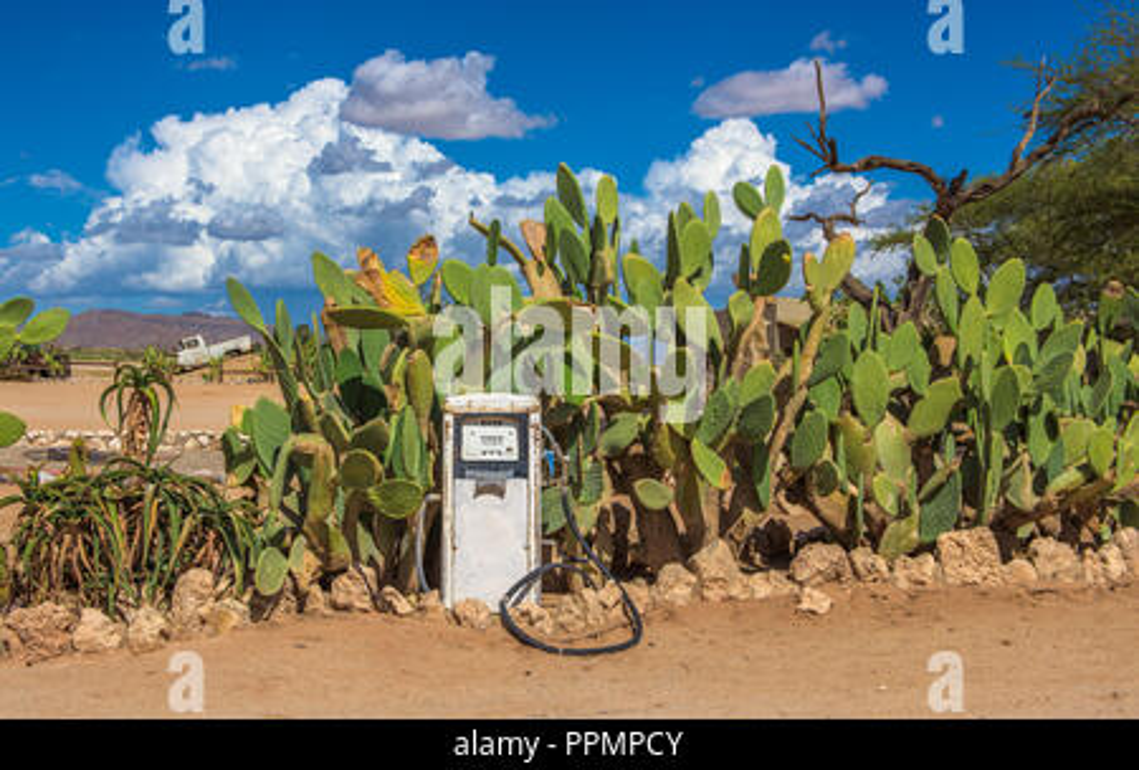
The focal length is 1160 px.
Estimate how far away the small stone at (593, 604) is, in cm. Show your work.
Endpoints: (591, 588), (591, 625)
Actual size ≈ 14.1 cm
Size in the image = 625 - 588 = 37 px
Depth = focal length × actual size / size in the image = 1160 × 14.1 / 37 = 442.1 cm
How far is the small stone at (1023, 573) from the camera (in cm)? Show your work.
Endpoints: (1003, 576), (1038, 576)
Actual size ≈ 15.1 cm
Size in the image = 1038 - 1003 = 35 px
Depth = focal length × actual size / size in the image = 1160 × 15.1 / 35 = 500.5 cm
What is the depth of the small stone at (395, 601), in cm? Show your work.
Endpoints: (380, 589), (412, 614)
Actual size ≈ 15.7 cm
Size in the image = √((412 - 380)² + (614 - 589)²) = 41 px
Depth = focal length × actual size / size in the image = 1160 × 15.7 / 41 = 444.2 cm
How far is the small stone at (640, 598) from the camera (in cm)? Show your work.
Endpoints: (634, 579), (649, 611)
Actual size ≈ 14.3 cm
Size in the image = √((649 - 634)² + (611 - 579)²) = 35 px
Depth = focal length × actual size / size in the image = 1160 × 14.3 / 35 = 473.9 cm
